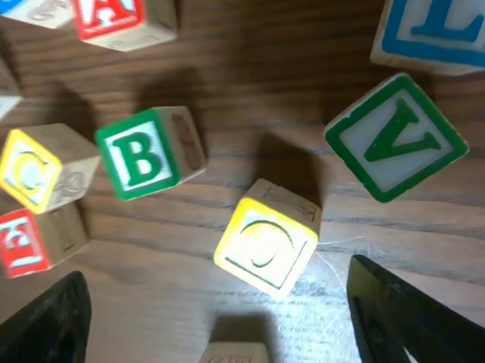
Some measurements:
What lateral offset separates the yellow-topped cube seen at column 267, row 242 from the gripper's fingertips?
right: 21 mm
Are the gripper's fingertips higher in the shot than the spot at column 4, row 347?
yes
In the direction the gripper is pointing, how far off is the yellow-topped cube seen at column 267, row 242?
roughly 29 mm
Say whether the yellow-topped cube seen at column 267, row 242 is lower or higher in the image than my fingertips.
higher
